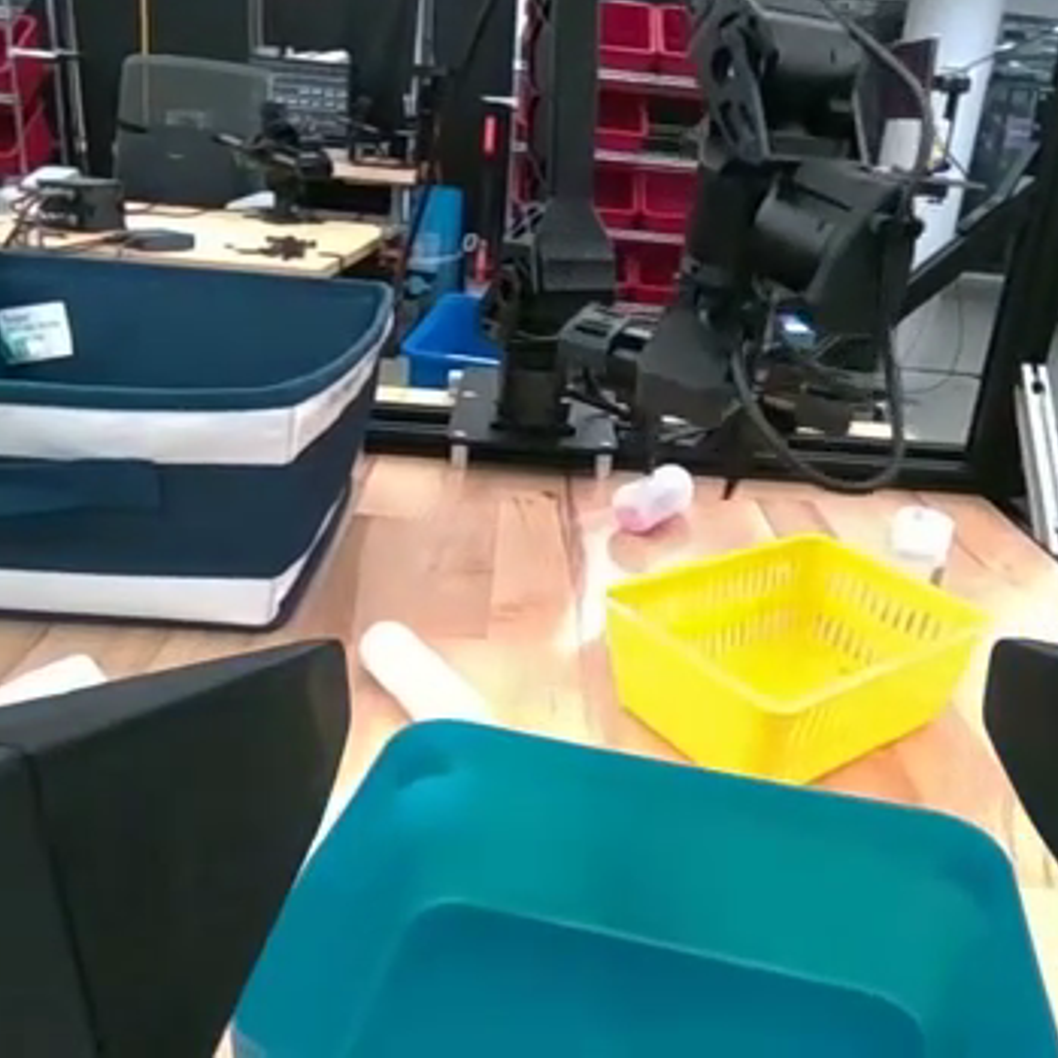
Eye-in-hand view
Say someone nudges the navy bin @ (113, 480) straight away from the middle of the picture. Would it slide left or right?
left
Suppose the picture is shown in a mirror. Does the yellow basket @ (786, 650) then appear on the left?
yes
